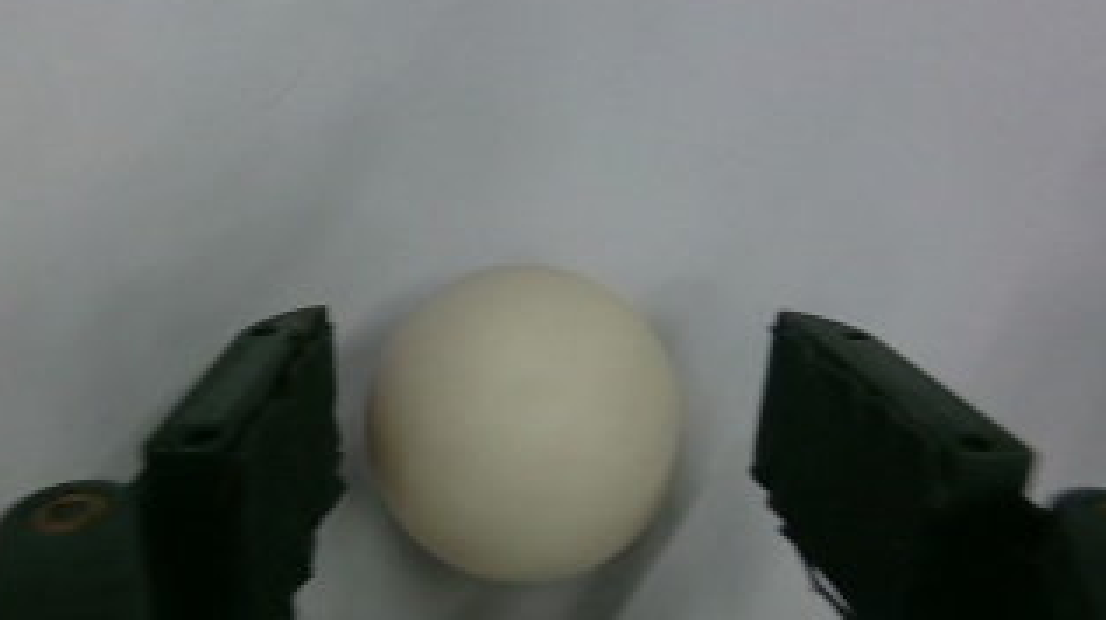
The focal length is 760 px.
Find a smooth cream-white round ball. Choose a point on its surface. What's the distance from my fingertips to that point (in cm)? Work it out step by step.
Where the fingertips would meet: pixel (544, 390), depth ≈ 11.4 cm
Smooth cream-white round ball: pixel (523, 411), depth ≈ 8.0 cm
Forward = object depth - fingertip depth = 8.0 - 11.4 = -3.4 cm
Right of the fingertips ≈ -0.5 cm
Down from the fingertips ≈ 0.0 cm
Total distance = √(forward² + right² + down²) = √((-3.4)² + (-0.5)² + 0.0²) = 3.4 cm
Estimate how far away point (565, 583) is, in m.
0.11
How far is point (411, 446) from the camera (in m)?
0.08
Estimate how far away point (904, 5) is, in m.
0.14
